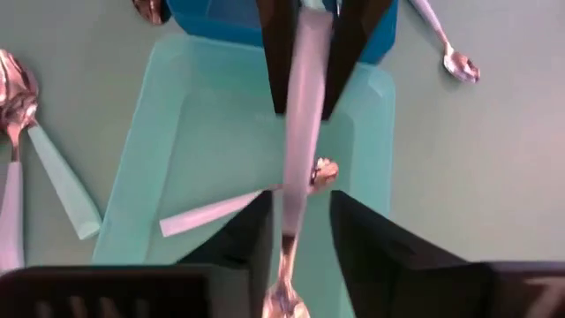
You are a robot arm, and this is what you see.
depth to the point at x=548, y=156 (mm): 286
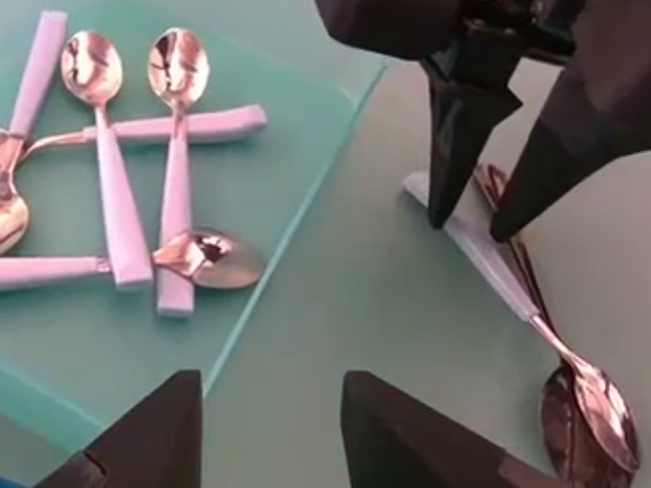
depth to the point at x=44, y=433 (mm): 206
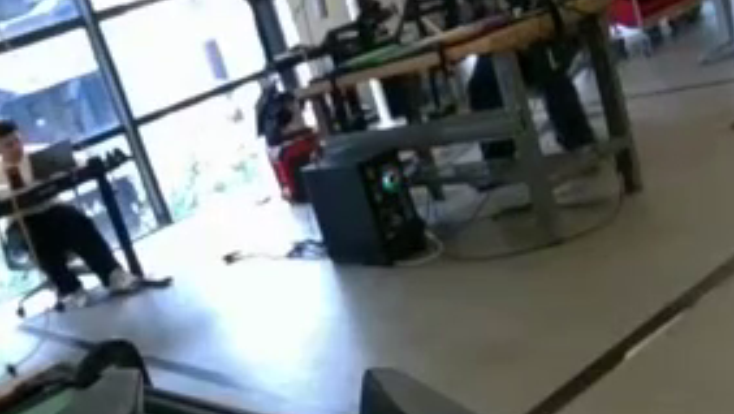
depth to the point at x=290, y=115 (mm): 5567
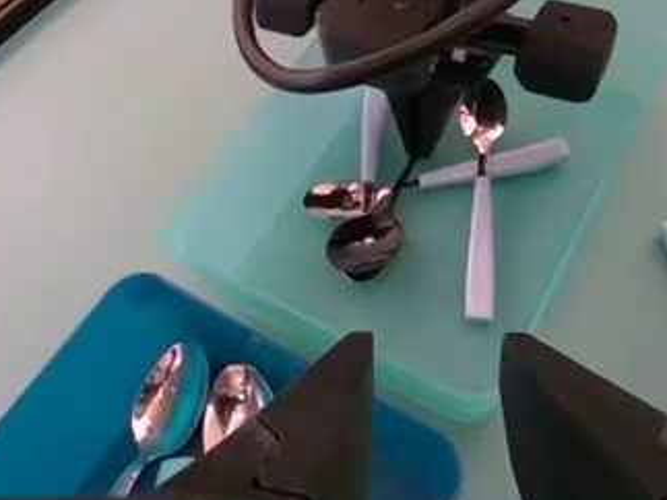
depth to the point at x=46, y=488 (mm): 329
